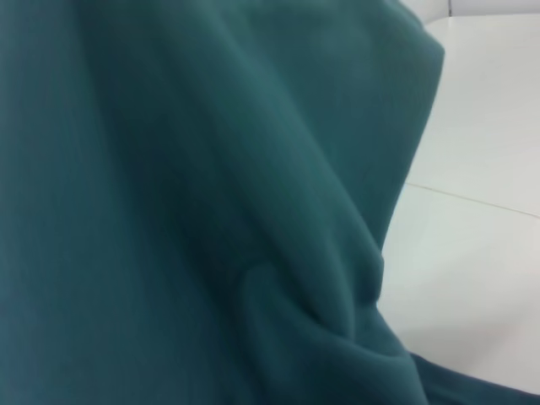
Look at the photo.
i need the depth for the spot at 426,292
Depth: 341mm.
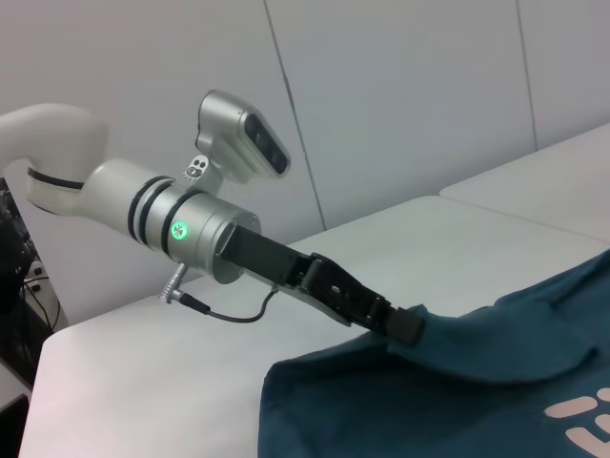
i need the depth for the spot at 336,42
Depth: 840mm.
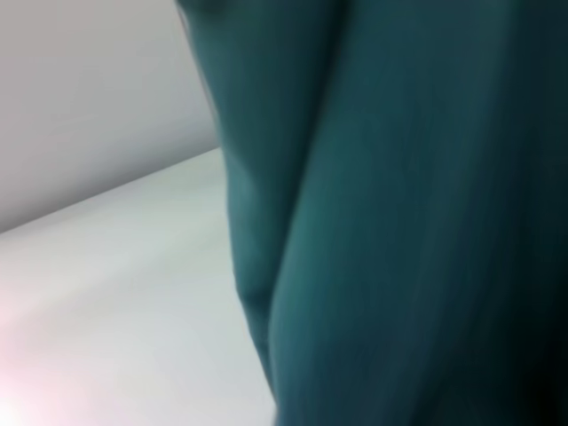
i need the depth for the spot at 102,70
Depth: 699mm.
